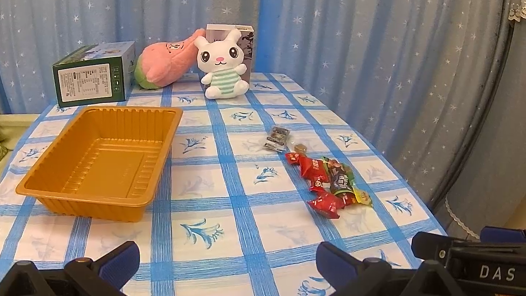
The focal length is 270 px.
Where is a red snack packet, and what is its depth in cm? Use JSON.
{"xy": [327, 204], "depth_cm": 37.4}
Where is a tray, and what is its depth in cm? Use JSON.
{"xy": [101, 168], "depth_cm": 45.1}
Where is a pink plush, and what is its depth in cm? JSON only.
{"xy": [161, 63], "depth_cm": 68.8}
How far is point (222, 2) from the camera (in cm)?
77.1
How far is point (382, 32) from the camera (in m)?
0.813
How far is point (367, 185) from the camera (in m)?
0.462
